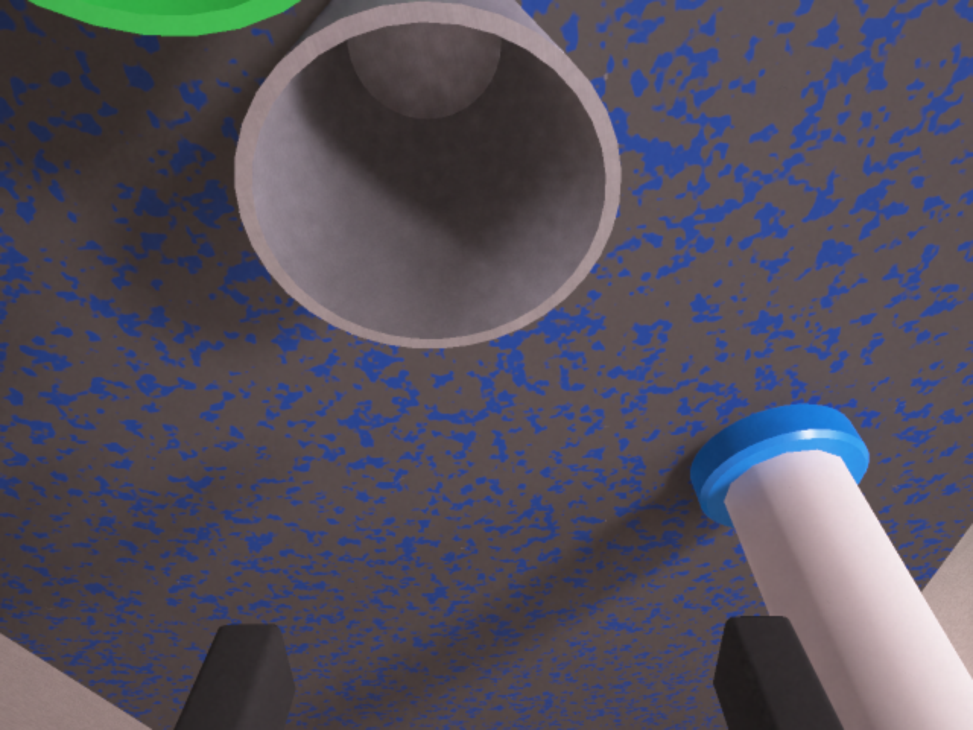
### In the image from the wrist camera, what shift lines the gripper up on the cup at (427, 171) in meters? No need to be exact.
Left by 0.02 meters / up by 0.06 meters

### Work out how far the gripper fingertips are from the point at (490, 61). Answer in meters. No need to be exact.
0.17 meters

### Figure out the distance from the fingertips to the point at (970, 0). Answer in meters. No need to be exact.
0.24 meters

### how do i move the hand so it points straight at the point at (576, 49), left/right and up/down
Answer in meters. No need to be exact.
Right by 0.02 meters / up by 0.09 meters

